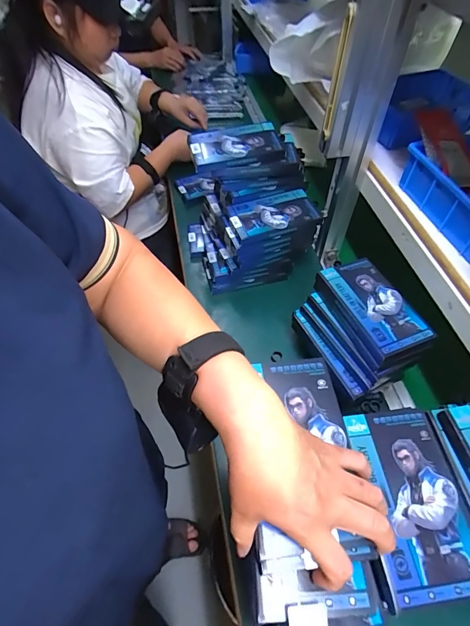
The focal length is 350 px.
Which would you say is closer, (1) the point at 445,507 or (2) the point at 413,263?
(1) the point at 445,507

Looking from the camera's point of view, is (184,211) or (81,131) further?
(184,211)

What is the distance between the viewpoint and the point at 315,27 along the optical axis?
0.646 meters

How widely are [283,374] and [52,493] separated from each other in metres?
0.227

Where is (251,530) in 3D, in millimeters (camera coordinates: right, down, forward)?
(13, 170, 275)

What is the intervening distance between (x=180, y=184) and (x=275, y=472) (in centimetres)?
80.1

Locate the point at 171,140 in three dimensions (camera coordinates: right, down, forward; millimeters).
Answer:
(-162, -441, 903)

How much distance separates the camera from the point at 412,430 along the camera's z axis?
37.3 cm

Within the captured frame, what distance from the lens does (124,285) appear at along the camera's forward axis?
313 millimetres

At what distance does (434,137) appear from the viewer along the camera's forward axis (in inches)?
20.10

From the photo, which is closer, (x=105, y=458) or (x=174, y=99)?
(x=105, y=458)

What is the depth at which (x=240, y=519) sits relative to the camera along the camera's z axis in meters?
0.275

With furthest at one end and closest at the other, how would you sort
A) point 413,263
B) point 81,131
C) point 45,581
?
1. point 81,131
2. point 413,263
3. point 45,581

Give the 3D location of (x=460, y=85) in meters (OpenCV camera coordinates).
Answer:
(0.404, -0.407, 0.632)

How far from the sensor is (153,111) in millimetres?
1013

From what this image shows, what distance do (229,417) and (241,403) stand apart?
0.014m

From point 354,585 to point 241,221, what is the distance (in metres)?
0.547

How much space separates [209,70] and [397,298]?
3.561ft

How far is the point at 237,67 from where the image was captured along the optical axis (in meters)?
1.304

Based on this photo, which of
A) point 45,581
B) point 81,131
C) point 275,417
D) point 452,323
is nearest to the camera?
point 45,581

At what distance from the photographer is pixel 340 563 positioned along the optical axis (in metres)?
0.253

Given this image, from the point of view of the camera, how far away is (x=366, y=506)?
0.273 meters

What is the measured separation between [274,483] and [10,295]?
20.9 centimetres
